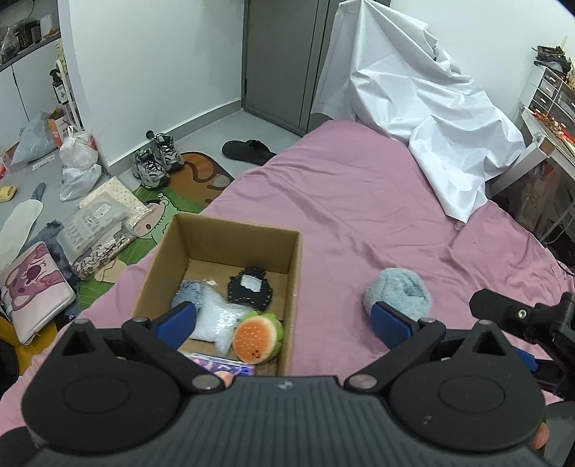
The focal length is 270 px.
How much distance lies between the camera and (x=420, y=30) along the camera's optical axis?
546mm

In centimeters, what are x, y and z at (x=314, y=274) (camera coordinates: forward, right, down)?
(36.4, 4.1, 4.8)

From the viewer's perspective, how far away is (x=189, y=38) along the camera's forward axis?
3.096 feet

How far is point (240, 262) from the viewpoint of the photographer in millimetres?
350

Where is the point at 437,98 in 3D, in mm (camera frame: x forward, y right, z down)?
(602, 440, -406)

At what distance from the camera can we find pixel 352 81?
1.876ft

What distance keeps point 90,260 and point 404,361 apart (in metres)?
0.992

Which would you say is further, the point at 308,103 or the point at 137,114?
the point at 308,103

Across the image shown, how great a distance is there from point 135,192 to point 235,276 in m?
0.953

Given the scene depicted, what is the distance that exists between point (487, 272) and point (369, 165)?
12.55 inches

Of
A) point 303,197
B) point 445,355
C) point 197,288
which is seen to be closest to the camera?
point 445,355

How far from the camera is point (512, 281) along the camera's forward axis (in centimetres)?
35.9

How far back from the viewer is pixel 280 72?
121.2 cm

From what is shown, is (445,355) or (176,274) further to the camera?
(176,274)

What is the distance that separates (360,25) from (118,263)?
3.460 feet

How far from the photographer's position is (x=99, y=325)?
0.283 m

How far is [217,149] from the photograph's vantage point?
49.49 inches

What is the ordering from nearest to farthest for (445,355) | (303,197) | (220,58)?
(445,355) < (303,197) < (220,58)

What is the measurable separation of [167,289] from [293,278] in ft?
0.491

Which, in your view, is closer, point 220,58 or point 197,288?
point 197,288

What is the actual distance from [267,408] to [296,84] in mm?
1424

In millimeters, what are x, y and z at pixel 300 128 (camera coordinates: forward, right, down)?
(1373, 85, -607)

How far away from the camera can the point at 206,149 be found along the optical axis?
1.259m
